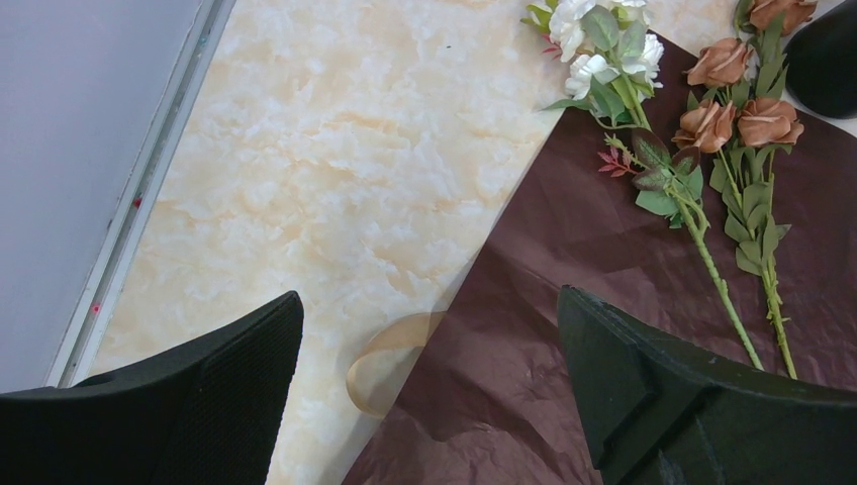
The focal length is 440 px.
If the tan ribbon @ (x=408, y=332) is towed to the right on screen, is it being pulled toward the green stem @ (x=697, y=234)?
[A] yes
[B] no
A
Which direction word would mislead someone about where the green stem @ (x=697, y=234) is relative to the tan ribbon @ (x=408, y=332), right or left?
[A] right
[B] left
B
